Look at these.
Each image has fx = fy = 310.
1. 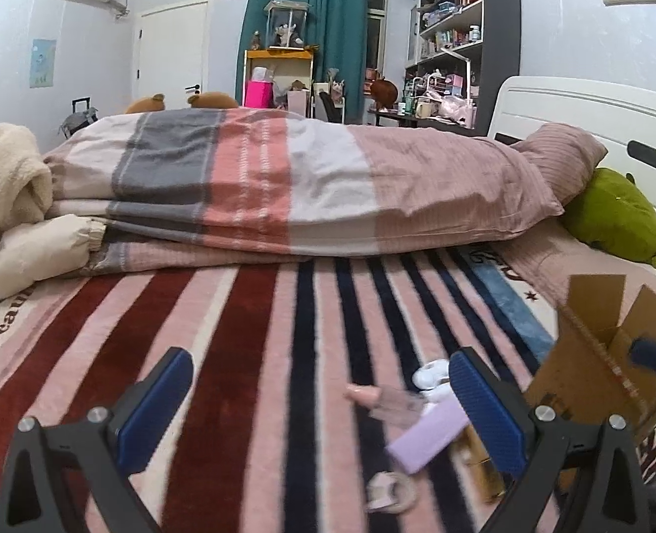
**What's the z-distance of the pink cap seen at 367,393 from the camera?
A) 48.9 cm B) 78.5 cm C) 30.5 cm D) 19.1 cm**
C)

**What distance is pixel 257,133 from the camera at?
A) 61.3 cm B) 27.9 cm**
A)

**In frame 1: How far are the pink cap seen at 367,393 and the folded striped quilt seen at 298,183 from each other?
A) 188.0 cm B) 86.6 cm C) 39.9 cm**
C)

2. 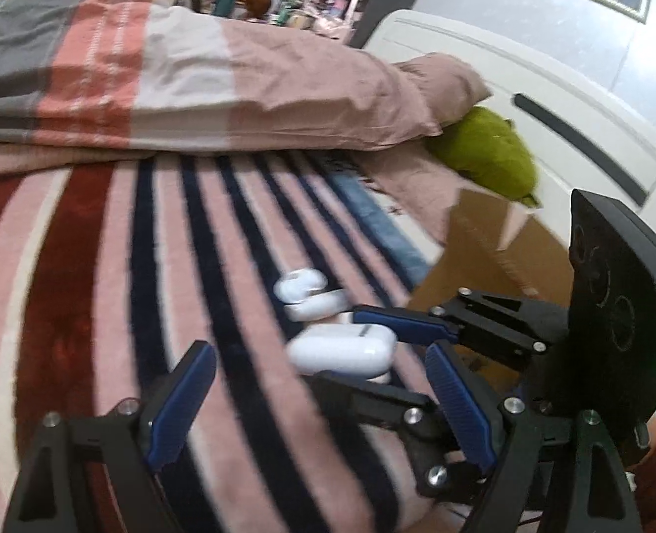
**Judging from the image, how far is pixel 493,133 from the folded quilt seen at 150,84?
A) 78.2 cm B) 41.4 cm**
A)

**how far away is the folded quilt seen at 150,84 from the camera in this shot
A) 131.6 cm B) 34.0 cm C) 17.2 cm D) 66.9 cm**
B)

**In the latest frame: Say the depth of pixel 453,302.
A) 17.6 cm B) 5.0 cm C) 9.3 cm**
A)

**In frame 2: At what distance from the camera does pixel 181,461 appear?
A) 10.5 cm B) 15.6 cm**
B)

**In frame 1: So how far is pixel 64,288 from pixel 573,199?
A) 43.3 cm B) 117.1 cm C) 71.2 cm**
B)

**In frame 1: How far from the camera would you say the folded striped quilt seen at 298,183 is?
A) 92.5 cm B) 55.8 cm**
B)

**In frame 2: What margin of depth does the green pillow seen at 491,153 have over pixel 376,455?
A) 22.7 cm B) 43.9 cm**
B)

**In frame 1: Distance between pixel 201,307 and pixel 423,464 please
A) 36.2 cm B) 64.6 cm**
A)

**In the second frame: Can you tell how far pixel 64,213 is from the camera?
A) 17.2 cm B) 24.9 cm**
B)

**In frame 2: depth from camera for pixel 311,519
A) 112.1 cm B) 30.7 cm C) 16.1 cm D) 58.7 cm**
C)

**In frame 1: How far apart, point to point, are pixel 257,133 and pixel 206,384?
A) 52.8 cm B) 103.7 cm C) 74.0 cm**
A)

